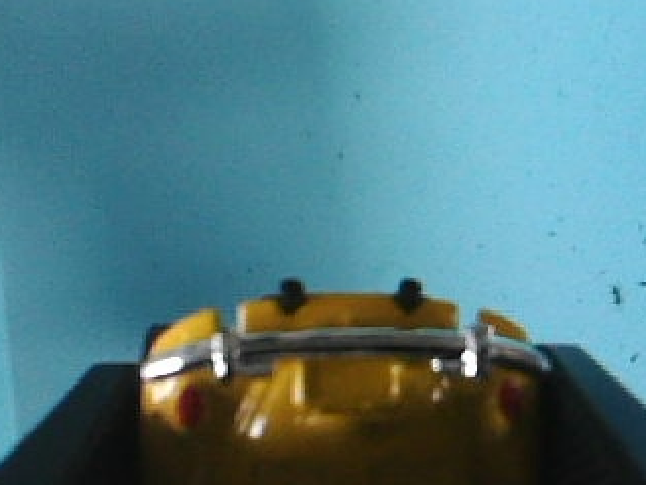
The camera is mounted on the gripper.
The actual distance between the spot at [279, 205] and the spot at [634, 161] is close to 4 inches.
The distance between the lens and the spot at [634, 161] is 10 inches.
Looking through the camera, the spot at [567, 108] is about 11 inches away.
